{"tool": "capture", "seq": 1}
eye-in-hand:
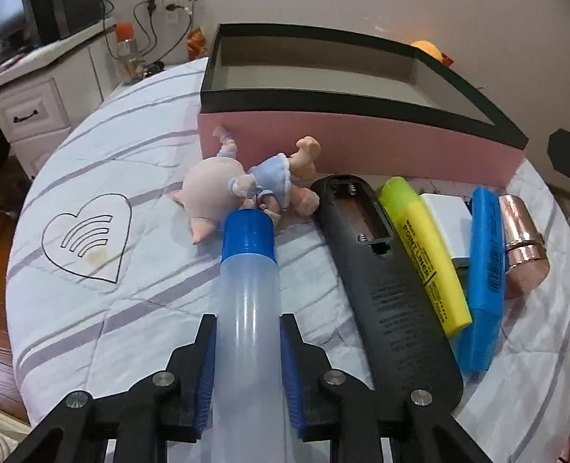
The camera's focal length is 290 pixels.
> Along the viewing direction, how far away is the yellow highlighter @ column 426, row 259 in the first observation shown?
14.0 cm
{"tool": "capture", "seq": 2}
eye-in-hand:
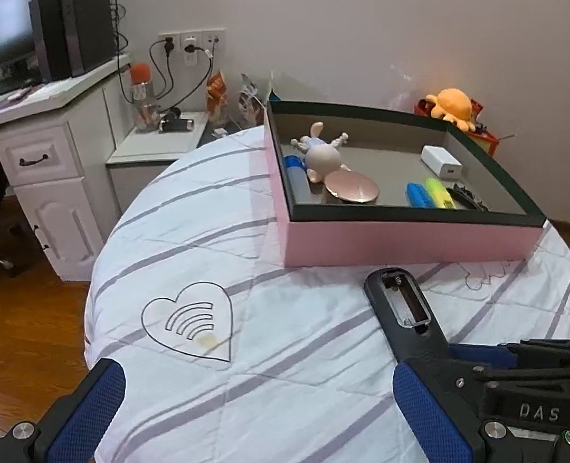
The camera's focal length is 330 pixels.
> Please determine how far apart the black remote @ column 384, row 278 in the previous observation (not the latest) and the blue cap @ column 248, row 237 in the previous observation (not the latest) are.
6.8 cm
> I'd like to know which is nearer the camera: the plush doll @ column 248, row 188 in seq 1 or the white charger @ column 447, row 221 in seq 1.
the plush doll
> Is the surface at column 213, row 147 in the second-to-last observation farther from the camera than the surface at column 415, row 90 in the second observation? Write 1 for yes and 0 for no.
0
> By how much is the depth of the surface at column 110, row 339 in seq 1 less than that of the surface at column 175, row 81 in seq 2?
102.8 cm
